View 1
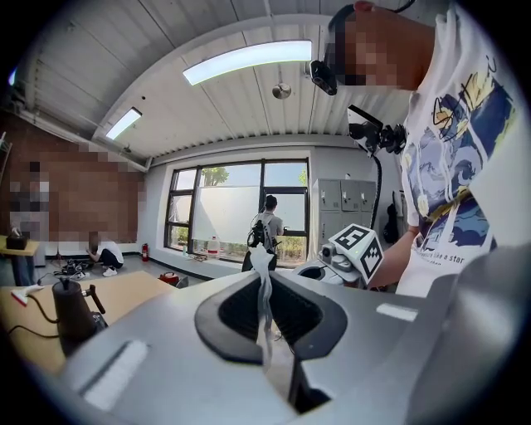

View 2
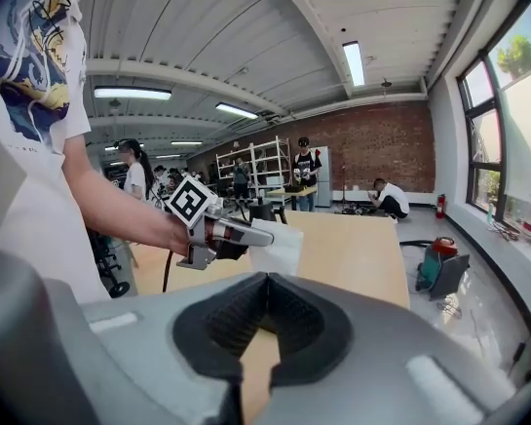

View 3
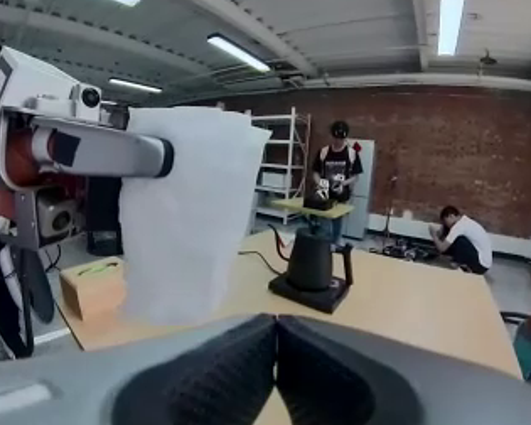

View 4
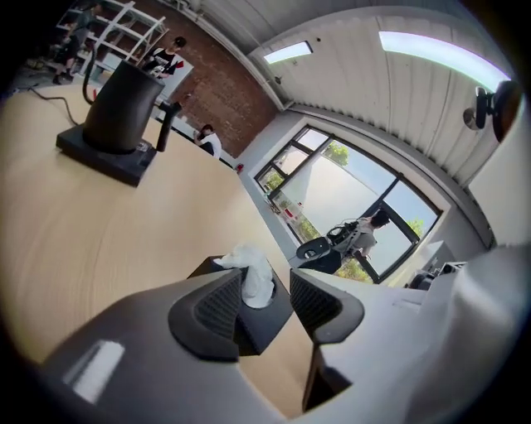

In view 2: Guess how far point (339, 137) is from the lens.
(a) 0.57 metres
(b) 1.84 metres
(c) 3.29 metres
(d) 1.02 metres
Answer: (c) 3.29 metres
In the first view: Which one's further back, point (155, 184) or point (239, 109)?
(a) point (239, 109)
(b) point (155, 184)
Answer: (b) point (155, 184)
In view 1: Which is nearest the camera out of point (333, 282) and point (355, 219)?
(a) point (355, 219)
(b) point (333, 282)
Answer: (b) point (333, 282)
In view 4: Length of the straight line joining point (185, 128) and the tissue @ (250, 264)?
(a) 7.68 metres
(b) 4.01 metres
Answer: (b) 4.01 metres
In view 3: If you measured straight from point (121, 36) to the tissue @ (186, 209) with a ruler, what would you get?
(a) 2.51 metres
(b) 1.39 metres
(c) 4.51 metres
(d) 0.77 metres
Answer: (c) 4.51 metres
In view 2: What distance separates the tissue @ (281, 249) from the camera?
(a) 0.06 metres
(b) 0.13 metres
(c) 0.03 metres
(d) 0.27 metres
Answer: (d) 0.27 metres
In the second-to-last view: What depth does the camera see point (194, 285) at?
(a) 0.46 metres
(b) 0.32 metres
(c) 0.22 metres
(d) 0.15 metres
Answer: (d) 0.15 metres
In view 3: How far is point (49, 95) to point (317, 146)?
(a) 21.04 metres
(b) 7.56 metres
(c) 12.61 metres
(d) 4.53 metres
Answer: (d) 4.53 metres
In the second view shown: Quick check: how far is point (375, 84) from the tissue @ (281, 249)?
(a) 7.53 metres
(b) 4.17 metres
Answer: (b) 4.17 metres
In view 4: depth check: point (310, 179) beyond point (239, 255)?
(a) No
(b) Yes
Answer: (b) Yes
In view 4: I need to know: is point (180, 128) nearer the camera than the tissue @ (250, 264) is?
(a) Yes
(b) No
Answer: (b) No
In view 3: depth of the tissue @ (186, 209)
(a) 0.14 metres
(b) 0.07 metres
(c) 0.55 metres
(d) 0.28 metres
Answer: (a) 0.14 metres
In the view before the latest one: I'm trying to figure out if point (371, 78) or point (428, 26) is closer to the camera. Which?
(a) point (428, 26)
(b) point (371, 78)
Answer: (a) point (428, 26)
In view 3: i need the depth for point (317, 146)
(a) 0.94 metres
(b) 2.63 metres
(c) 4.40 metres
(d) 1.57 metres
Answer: (c) 4.40 metres
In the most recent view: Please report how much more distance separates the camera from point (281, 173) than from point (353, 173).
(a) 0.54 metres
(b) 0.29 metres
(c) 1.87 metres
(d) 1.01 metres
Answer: (d) 1.01 metres
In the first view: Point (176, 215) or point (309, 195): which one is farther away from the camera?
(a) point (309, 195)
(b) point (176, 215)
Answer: (b) point (176, 215)
